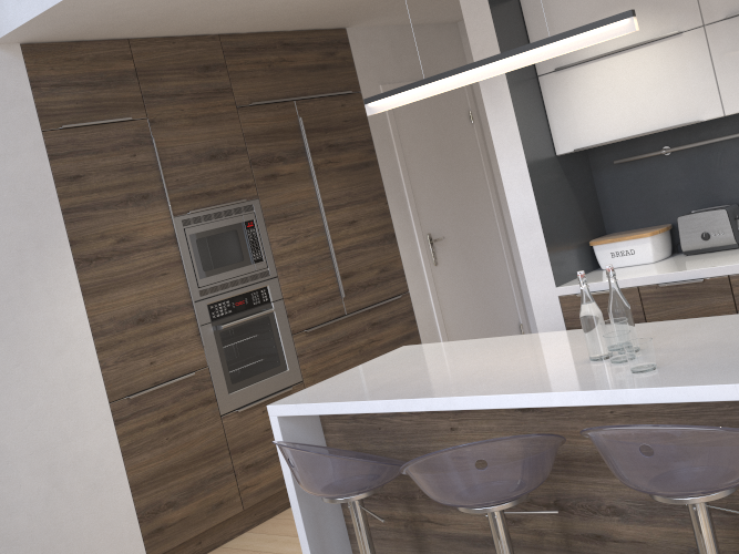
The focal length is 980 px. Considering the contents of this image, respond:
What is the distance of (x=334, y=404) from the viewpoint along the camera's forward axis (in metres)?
3.24

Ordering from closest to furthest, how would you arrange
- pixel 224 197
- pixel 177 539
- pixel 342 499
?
pixel 342 499
pixel 177 539
pixel 224 197

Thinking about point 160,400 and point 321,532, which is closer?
point 321,532

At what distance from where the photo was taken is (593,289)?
4.58 meters

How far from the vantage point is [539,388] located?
9.13 ft

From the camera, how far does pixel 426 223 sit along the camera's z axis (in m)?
6.24

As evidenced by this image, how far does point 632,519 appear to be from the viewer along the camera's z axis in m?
2.87

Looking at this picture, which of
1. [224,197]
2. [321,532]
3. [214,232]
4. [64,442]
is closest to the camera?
[321,532]

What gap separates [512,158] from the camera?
4.70m

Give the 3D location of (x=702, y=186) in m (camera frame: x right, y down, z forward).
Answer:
(1.58, -0.43, 4.78)

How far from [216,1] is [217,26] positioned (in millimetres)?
536

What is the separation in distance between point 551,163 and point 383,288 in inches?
57.0

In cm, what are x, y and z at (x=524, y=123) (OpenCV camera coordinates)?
(73, -73, 469)

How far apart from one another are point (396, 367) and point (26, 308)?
1638mm

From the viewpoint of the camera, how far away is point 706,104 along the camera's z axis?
4.36 meters

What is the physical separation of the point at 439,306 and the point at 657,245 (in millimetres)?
1770

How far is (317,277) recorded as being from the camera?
5.45 metres

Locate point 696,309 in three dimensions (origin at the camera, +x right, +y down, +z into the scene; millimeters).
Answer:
(1387, 136, 4303)

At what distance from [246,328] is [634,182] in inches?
282

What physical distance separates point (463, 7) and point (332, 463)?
2.56 meters

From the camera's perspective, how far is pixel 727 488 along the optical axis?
90.5 inches

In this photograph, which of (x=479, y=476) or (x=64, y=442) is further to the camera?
(x=64, y=442)

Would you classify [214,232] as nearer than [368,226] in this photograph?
No
